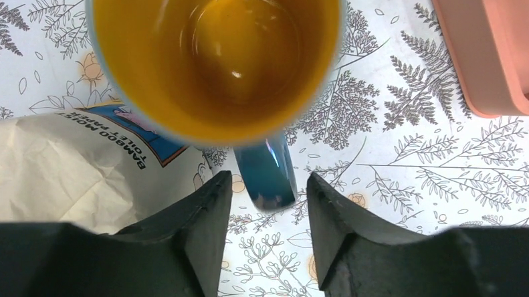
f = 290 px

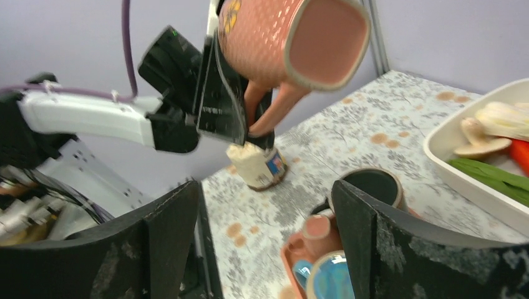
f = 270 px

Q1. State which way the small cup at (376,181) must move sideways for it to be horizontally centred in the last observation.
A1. left

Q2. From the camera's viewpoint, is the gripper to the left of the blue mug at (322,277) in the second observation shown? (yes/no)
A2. yes

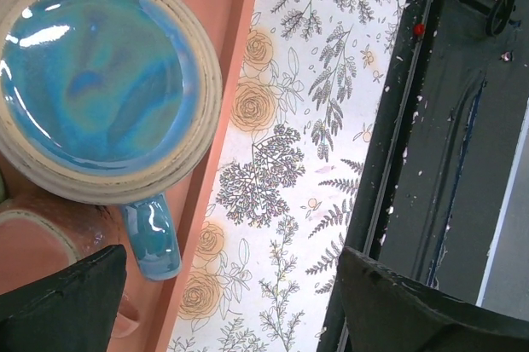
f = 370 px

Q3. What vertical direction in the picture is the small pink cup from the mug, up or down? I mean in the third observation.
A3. down

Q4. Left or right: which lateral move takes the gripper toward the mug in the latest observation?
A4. left

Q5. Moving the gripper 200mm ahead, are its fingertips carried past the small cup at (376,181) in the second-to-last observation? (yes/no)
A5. yes

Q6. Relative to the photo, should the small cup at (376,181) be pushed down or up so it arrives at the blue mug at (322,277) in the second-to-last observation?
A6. down

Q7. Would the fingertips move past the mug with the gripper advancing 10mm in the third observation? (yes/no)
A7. no

